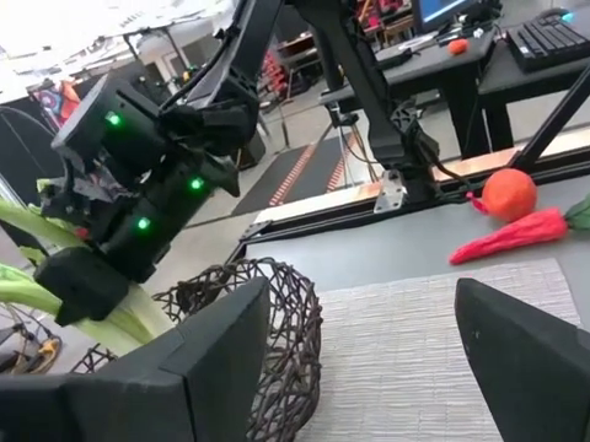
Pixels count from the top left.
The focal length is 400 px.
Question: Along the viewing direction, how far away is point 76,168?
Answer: 32.5 cm.

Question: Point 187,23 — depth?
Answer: 473.3 cm.

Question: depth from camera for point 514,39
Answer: 100.6 cm.

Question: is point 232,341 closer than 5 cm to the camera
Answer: No.

